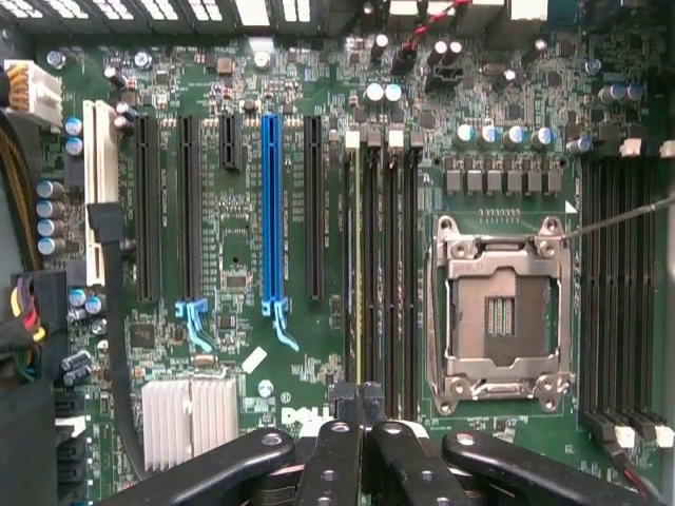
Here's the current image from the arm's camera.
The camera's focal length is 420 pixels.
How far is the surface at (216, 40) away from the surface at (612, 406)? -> 10.9 in
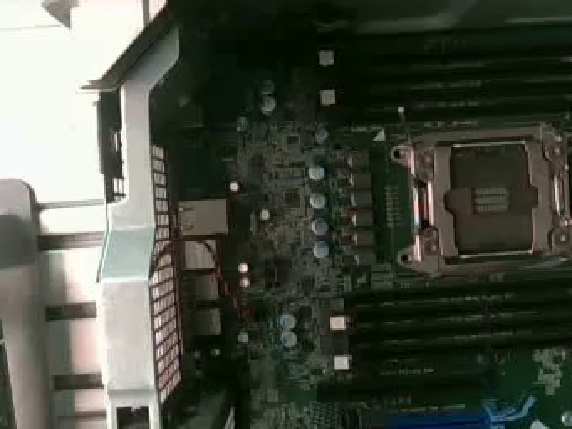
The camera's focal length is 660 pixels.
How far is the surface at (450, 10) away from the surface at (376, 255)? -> 5.2 in
